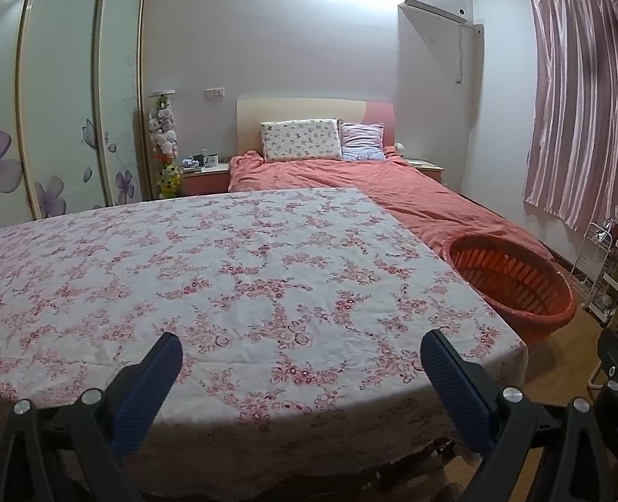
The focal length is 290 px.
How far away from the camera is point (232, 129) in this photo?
2.361 metres

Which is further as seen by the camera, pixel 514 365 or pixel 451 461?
pixel 451 461

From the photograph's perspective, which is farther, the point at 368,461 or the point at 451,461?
the point at 451,461

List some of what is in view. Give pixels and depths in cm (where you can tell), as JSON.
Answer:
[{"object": "sliding wardrobe", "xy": [60, 105]}, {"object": "pink flowered cloth", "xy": [191, 288], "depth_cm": 33.0}]

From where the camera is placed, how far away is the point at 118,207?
60.8 centimetres

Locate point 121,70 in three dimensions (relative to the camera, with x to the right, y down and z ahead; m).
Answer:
(-1.414, -1.387, 1.534)

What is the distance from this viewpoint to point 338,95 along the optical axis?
7.918ft

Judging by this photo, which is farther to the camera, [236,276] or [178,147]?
[178,147]

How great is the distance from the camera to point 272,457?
202 mm

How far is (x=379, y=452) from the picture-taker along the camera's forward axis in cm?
22.9

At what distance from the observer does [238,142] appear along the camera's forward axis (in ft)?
7.714

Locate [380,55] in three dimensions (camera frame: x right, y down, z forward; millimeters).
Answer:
(709, -1913, 2292)

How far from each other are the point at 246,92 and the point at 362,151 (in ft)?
3.808

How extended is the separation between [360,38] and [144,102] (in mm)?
2078

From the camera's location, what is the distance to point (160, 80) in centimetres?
198.8

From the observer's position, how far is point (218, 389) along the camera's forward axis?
20.8 centimetres

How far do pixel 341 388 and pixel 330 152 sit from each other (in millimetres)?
2336

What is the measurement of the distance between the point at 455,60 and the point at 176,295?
139.31 inches
